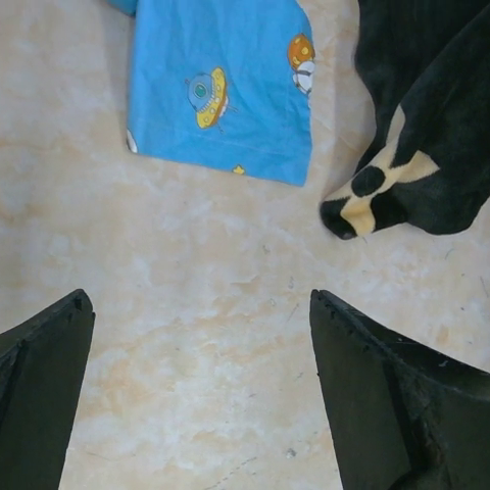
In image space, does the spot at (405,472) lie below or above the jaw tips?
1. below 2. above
1
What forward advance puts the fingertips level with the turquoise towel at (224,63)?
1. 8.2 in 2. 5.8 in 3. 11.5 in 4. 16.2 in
3
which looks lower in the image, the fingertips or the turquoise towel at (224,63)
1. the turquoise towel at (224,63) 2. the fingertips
2
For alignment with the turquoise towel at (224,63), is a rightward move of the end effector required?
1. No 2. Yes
2
